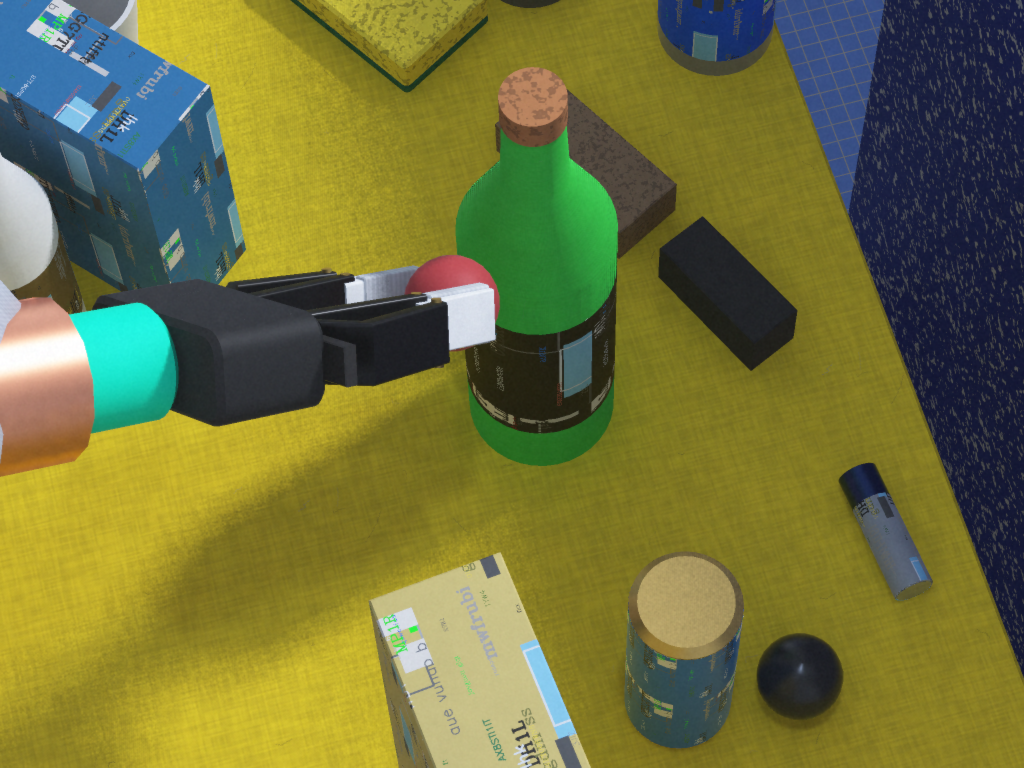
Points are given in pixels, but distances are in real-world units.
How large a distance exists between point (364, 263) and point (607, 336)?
0.196 meters

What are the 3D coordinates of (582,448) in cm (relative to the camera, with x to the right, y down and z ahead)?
(3.7, 3.3, 146.7)

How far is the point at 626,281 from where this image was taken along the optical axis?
1518 mm

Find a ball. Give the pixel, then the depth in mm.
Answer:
[799,676], 1373 mm

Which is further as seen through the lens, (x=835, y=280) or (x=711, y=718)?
(x=835, y=280)

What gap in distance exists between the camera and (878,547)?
4.688ft

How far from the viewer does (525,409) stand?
141.2 centimetres

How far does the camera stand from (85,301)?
4.986ft

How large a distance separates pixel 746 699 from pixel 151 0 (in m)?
0.530

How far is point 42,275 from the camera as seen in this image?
139.9 centimetres

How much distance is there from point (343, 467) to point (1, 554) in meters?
0.181

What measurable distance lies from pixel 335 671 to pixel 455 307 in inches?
11.08

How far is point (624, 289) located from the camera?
1.516m

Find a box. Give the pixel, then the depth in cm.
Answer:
[727, 293], 147.6 cm

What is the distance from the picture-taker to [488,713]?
1107mm

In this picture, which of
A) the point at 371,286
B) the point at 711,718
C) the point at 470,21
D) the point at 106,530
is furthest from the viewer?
the point at 470,21

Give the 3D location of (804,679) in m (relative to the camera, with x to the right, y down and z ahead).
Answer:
(0.142, 0.143, 1.373)

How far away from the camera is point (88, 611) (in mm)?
1441

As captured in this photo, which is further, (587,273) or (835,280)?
(835,280)
